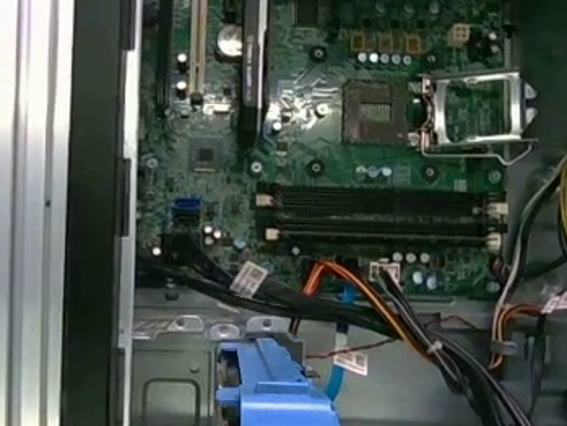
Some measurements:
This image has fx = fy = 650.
Prompt: Where along the depth axis is the point at (343, 270), counting from the camera?
Response: 0.381 meters

Prompt: Guess how far the point at (67, 34) is from the lens.
Response: 0.437 meters

Prompt: Estimate the camera's range to the point at (302, 334).
Response: 0.367 meters

Prompt: For this image, is the point at (452, 52) less than 0.22 meters away from the camera?
Response: no

Prompt: Give the depth of the point at (151, 334) relative to the camera.
Response: 0.263 meters

Prompt: How far do you reckon the point at (151, 334) is from the point at (233, 25)?
Response: 0.235 meters

